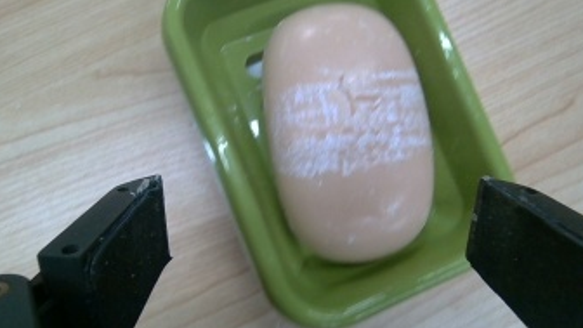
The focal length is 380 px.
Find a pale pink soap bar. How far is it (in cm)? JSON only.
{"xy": [344, 99], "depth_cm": 12.3}
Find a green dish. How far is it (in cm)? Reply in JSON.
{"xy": [221, 14], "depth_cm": 13.9}
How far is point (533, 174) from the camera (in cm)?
16.7
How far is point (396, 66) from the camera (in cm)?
12.7
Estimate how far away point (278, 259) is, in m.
0.118
